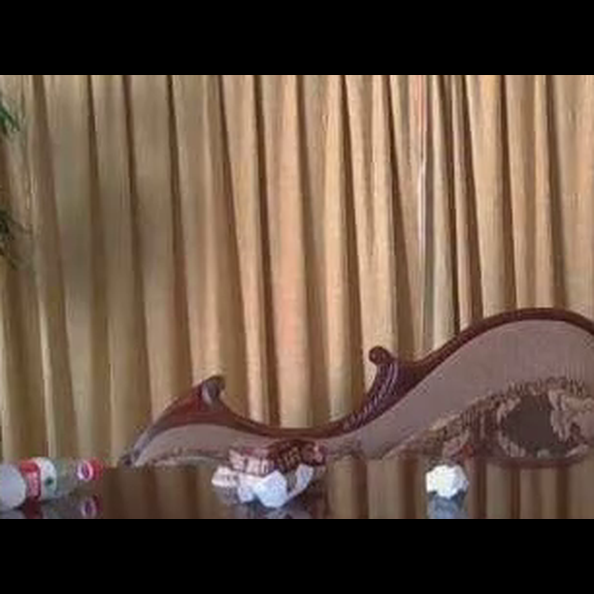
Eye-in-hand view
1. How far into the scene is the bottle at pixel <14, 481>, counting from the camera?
1.1 m
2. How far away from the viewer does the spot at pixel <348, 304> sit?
3.1 m
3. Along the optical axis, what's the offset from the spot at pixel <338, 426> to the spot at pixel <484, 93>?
0.5 m
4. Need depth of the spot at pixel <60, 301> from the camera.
3.3 m
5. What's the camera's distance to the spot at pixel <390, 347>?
3.0 m
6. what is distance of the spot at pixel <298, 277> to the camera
3.1 m
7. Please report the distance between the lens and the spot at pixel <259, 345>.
3.1 m
